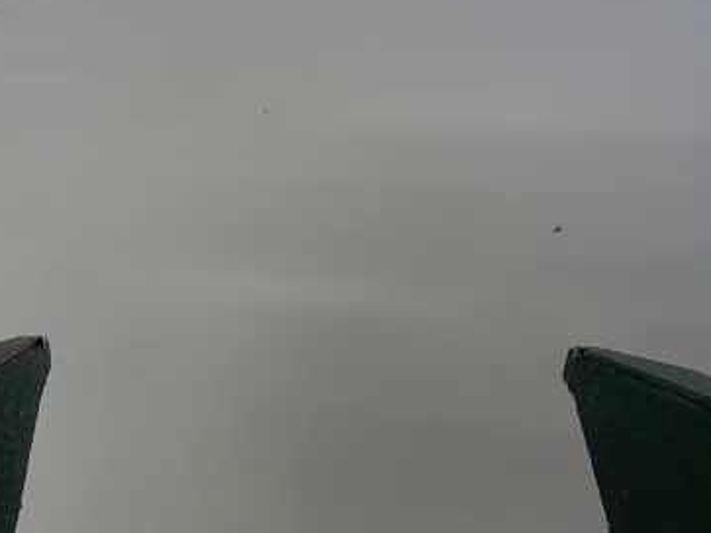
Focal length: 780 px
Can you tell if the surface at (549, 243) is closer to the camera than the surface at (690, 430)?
no
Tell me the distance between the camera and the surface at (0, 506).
Its depth is about 7.7 cm.
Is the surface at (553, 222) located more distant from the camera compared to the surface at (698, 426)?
yes
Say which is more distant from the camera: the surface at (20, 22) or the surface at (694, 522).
The surface at (20, 22), by depth.
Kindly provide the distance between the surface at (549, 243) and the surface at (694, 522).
About 11.4 cm apart.
